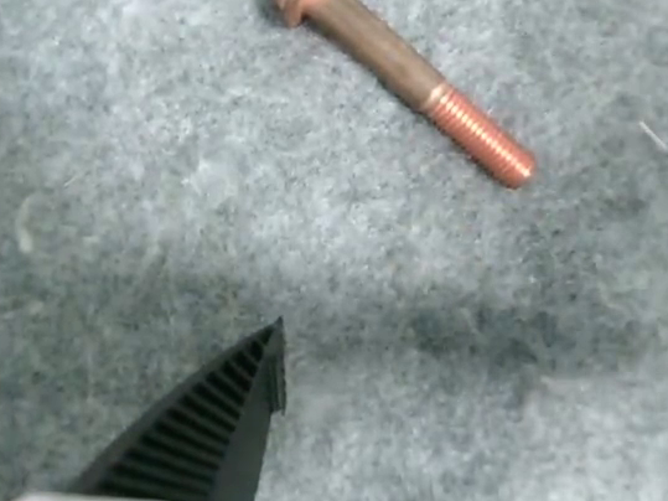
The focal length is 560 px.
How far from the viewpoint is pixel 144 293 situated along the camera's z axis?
135mm

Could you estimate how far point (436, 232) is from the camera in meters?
0.138

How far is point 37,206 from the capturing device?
0.440 ft

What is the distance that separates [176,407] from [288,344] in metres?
0.046

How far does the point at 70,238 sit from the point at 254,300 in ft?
0.154

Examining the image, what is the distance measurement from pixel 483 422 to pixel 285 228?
67 mm

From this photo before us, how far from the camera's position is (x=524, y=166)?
0.437 ft

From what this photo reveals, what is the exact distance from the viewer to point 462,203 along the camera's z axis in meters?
0.138

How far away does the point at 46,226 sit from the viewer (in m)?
0.134

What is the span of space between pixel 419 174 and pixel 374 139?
14 mm

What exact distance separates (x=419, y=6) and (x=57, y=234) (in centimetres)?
10.5

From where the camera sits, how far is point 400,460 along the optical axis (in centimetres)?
13.5

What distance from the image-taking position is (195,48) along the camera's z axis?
5.37 inches

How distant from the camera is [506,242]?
137mm

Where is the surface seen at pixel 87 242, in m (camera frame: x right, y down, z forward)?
(-0.060, -0.002, 0.134)

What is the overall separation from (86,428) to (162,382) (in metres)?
0.021

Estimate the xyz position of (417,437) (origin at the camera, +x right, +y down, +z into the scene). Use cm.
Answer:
(2.0, 4.5, 13.5)

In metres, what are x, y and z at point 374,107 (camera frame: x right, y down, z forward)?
(0.010, -0.035, 0.138)
